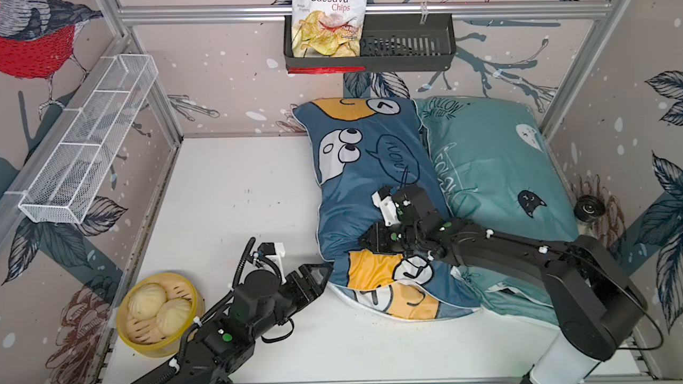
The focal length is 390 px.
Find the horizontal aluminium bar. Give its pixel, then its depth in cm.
(123, 8), 94.3 cm
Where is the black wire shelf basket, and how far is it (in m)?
(391, 43), 1.084 m
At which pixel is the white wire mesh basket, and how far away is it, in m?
(91, 130), 0.813 m
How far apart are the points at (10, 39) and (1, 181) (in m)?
0.251
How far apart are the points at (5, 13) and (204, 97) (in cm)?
53.6
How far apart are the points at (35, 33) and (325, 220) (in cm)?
69.1
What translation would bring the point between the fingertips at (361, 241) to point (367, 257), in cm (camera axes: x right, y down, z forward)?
1.1, 2.8, -3.3
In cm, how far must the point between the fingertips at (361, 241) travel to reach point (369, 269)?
6.9
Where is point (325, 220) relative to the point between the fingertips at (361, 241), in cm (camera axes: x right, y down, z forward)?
-8.5, -4.5, 4.0
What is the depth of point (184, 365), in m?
0.551
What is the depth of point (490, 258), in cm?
59.3
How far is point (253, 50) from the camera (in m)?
1.056
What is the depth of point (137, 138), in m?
1.078
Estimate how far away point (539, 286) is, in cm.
52.5
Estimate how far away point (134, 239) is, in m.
1.049
